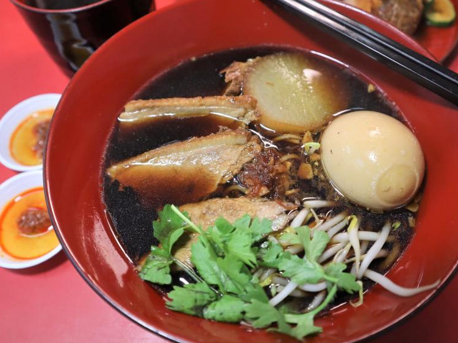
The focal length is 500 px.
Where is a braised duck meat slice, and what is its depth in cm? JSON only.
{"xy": [186, 167], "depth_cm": 26.8}
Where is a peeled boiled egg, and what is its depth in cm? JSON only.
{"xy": [372, 159], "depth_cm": 24.2}
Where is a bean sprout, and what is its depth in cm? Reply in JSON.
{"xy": [396, 287], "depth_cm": 22.2}
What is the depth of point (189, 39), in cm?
29.4
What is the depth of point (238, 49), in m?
0.306
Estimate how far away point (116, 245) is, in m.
0.247
